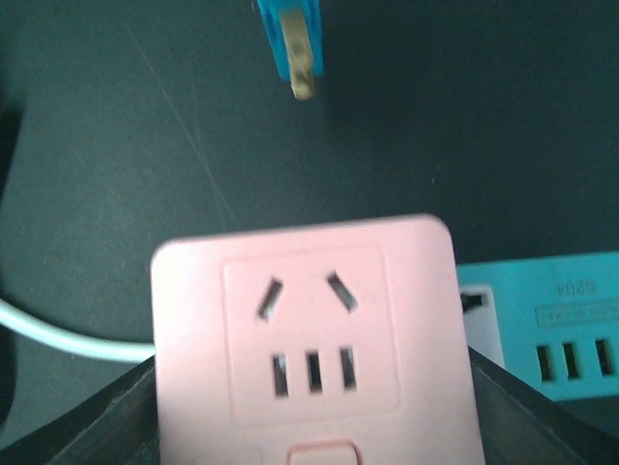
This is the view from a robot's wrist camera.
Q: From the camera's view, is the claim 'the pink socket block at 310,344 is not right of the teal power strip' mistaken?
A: no
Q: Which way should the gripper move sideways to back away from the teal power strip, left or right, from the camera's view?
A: left
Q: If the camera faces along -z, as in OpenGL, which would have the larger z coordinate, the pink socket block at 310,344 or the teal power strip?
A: the pink socket block
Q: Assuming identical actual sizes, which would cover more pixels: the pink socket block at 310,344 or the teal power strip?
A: the pink socket block
